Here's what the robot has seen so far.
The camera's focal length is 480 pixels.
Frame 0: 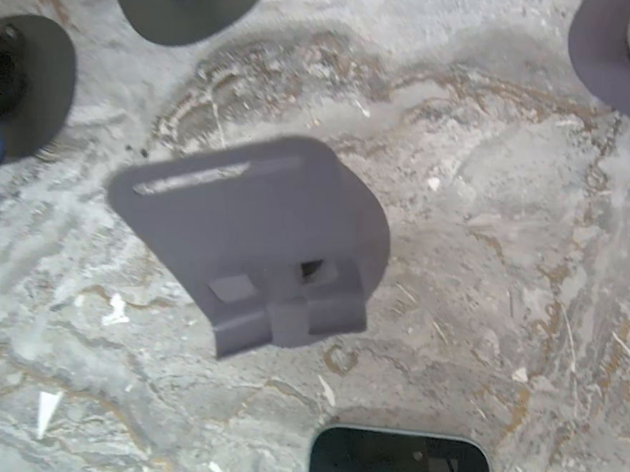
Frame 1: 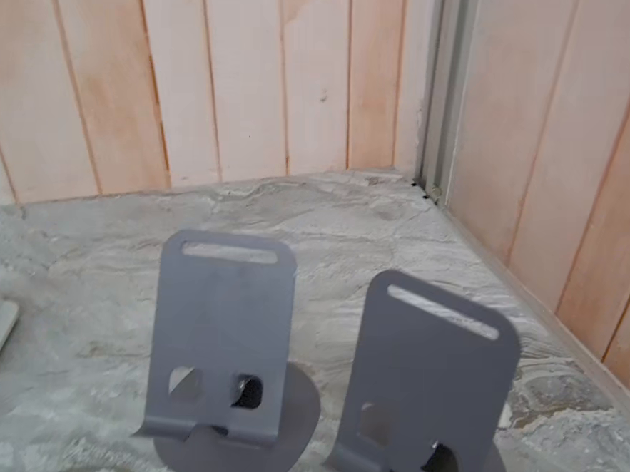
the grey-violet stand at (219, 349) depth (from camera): 0.203 m
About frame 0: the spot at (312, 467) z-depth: 0.181 m
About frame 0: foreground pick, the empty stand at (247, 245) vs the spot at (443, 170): The empty stand at (247, 245)
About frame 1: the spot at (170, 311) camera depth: 0.204 m
